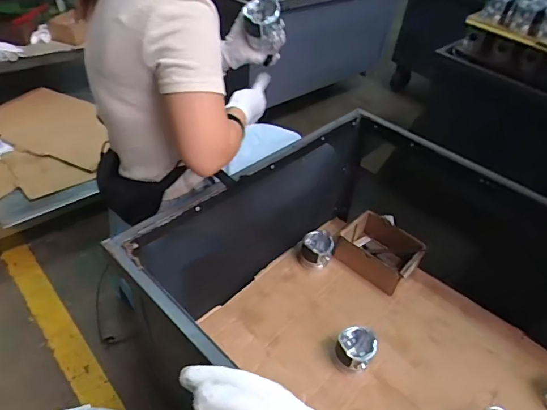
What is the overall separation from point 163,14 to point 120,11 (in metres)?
0.08

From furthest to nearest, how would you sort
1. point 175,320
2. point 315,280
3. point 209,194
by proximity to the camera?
point 315,280
point 209,194
point 175,320

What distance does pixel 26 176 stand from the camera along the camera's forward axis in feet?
5.11

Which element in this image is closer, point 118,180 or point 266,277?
point 118,180

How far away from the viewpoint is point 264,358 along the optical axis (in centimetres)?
93.4

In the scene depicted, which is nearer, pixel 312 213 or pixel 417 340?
pixel 417 340

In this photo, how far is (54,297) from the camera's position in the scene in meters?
1.30

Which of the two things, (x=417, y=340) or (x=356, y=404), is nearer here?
(x=356, y=404)

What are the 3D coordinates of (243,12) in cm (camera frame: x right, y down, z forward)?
(-6.6, -42.8, 93.1)

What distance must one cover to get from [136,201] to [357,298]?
0.59 meters

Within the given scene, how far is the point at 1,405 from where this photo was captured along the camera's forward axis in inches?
42.66

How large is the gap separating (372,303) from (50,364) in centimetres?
90.4

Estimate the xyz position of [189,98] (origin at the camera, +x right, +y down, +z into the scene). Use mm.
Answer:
(-134, -169, 664)

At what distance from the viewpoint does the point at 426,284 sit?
1114mm

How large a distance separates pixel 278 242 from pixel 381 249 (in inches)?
11.42

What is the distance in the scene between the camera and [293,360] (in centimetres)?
93.7

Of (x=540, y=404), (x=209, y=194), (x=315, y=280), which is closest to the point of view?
(x=209, y=194)

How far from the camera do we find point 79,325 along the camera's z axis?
4.074ft

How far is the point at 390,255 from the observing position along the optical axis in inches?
45.21

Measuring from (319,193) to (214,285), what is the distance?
0.39 meters

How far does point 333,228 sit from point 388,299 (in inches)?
11.29

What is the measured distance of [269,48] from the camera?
971 mm

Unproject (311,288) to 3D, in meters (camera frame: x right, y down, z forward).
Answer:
(0.098, 0.216, 1.082)
